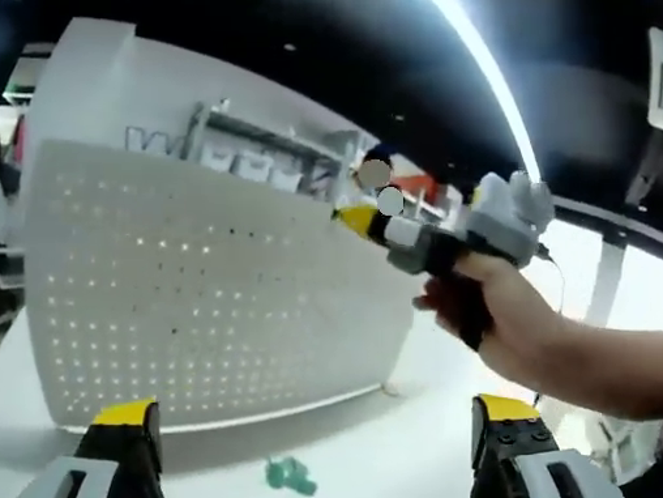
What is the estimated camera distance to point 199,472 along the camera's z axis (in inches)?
9.66

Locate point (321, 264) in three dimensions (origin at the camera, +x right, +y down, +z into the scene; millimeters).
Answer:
(-14, 23, 407)

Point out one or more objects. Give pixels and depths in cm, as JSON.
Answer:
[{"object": "pegboard", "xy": [205, 293], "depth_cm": 30.1}]

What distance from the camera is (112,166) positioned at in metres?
0.203

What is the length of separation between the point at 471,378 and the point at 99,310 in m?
0.996

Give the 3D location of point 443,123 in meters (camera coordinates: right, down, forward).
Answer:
(1.465, -1.650, 3.164)

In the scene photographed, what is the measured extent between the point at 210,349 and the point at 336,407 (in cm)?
31.6

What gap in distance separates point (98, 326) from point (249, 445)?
28.1 cm

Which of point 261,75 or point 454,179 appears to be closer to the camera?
point 261,75

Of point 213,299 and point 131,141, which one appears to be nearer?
point 213,299

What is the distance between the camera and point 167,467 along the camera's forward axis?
0.230 metres

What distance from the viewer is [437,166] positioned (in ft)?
14.471

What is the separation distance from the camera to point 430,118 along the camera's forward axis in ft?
10.259

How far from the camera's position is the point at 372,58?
7.389 ft

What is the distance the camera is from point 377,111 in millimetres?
3207

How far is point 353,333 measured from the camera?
0.498m

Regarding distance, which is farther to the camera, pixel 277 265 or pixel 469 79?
pixel 469 79

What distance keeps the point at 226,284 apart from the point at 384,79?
3019 mm
